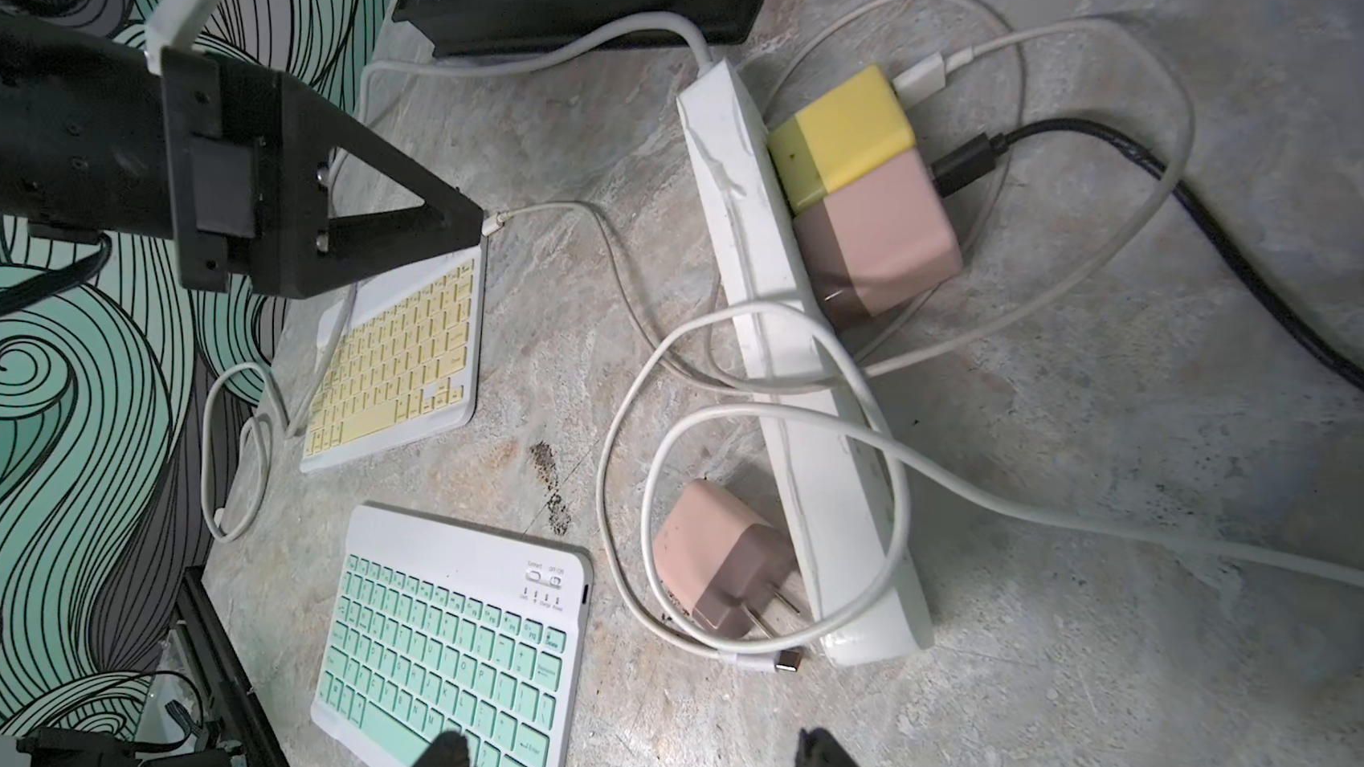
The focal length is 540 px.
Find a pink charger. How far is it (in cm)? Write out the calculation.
Location: (876, 234)
Opposite edges: (847, 185), (904, 300)
Apparent span = sqrt((904 - 847)^2 + (300 - 185)^2) = 128 px
Real span ≈ 4.3 cm
Depth = focal length * real span / apparent span = 540 * 4.3 / 128 = 18.1 cm
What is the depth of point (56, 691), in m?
0.605
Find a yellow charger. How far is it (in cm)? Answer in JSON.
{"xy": [850, 130], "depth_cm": 19.9}
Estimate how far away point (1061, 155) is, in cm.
17.8
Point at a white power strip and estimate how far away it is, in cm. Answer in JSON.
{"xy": [834, 488], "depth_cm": 16.1}
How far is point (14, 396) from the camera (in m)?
0.515
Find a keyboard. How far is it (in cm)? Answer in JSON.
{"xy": [459, 609], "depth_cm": 32.0}
